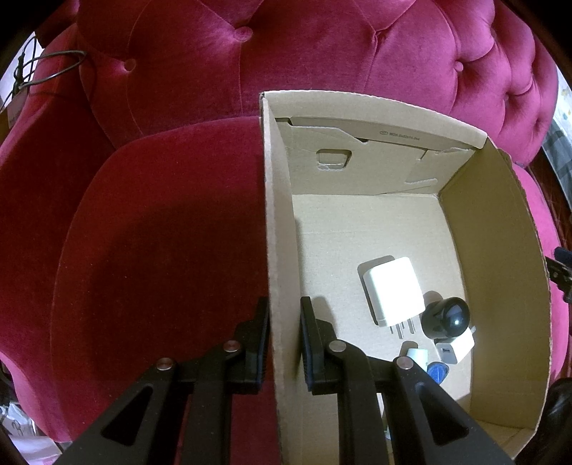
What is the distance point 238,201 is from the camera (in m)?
0.22

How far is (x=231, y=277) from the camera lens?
18.7cm

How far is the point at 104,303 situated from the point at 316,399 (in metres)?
0.23

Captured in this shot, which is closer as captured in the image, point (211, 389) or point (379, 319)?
point (211, 389)

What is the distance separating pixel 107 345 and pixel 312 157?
0.27 metres

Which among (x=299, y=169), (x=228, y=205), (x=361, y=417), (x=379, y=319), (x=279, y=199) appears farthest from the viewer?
(x=228, y=205)

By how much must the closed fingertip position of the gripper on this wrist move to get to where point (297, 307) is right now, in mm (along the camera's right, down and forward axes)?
(8, -6, -30)

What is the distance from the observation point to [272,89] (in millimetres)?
258

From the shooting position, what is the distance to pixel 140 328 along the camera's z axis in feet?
0.54

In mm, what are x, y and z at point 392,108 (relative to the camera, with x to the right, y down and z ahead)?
(79, -99, 120)

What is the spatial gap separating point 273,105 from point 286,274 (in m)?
0.11

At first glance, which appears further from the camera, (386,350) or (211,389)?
(386,350)

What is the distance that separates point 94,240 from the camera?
20.5cm

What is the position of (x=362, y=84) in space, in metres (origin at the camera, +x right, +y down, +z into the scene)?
(0.119, -0.238, 0.241)

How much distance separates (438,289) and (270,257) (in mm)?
197

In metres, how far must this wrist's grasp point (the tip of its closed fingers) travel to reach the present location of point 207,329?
0.08

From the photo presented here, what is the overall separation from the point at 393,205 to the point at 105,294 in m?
0.33

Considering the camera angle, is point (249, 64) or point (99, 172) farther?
point (99, 172)

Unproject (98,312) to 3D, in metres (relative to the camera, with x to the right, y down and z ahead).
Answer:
(-0.199, 0.071, 0.169)

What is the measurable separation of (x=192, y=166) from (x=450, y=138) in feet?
0.94

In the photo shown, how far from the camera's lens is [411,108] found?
0.12m

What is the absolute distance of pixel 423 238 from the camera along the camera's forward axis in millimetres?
201

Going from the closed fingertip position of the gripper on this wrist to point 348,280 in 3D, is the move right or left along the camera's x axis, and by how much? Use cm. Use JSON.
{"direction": "right", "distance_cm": 5.9}

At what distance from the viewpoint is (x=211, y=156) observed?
25.4 centimetres

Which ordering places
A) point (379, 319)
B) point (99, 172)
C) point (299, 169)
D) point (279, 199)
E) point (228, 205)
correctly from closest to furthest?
point (279, 199) < point (379, 319) < point (299, 169) < point (228, 205) < point (99, 172)

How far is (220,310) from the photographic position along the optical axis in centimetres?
17.5

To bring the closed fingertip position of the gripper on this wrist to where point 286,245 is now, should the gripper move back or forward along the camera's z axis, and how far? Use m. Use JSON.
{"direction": "back", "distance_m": 0.031}
